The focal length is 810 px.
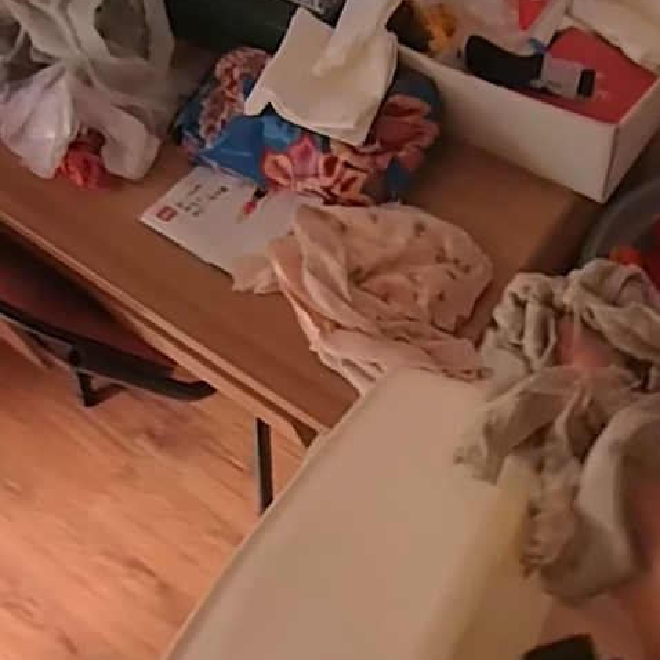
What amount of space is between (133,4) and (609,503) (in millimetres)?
632

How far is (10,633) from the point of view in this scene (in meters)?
1.376

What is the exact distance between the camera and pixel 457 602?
0.964ft

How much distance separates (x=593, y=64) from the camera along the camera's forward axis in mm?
658

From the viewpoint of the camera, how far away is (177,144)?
0.728 metres

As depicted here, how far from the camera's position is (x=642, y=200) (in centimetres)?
73.9

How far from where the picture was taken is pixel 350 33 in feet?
2.180

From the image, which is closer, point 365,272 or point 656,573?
point 656,573

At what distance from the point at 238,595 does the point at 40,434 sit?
128.7 cm

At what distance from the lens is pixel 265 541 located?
0.323m

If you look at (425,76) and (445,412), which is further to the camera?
(425,76)

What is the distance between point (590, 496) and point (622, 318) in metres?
0.075

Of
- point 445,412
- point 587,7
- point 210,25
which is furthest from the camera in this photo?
point 210,25

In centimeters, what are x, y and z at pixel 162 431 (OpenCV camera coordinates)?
(-30.1, 17.9, 152.4)

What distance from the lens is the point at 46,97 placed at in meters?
0.697

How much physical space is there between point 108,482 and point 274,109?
3.181 feet

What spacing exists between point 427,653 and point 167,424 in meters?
1.299

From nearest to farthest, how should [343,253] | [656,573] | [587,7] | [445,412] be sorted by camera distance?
[656,573] < [445,412] < [343,253] < [587,7]

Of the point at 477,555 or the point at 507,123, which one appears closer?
the point at 477,555

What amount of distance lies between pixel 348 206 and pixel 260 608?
408mm

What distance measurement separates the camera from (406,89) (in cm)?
67.1

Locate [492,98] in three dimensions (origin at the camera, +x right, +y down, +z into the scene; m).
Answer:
(0.135, -0.192, 0.651)

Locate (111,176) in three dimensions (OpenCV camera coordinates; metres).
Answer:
(-0.192, -0.137, 0.720)
